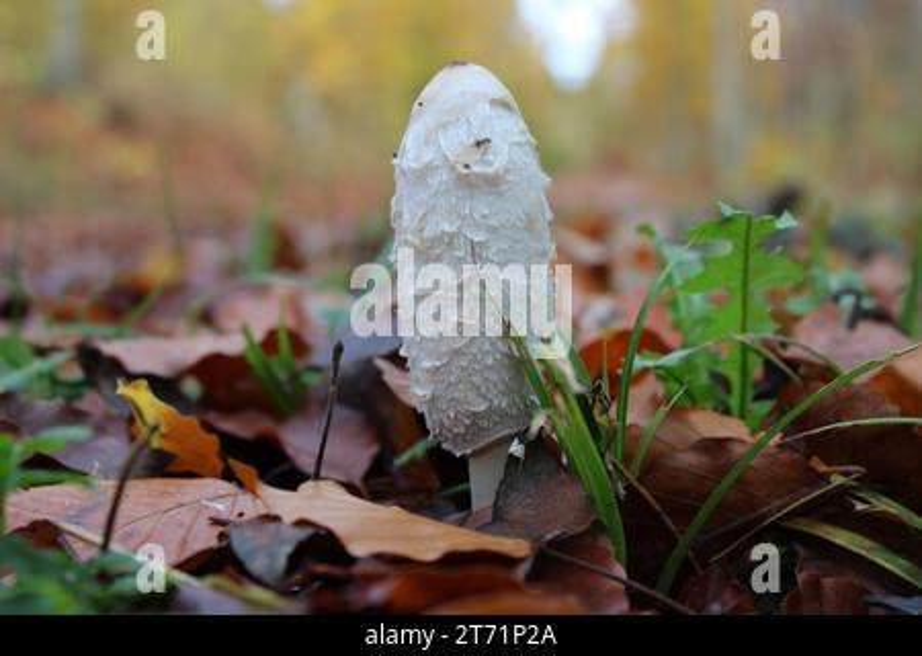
Operator: What is the true 3D distance from the green grass blade at pixel (748, 460) to the thin stick at pixel (621, 581) in centimetres? A rough figure will do. Return JSON.
Robot: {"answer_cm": 5}
Operator: What is the true 3D distance from the white mushroom at pixel (457, 228) to the yellow leaf at pixel (173, 431) in centimetres? A rough figure will do. Return JSON.
Robot: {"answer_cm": 12}
Operator: In this image, is the white mushroom narrower than 7 centimeters? Return JSON.
Robot: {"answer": true}
Operator: How far is the dry oak leaf at pixel (382, 525) from me, looking through this camera in centimetres? A rough figure will do. Return JSON.
Robot: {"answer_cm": 40}
Operator: How much length does the white mushroom have in centimetres? A rough figure will do. Return JSON.
Robot: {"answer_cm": 13}
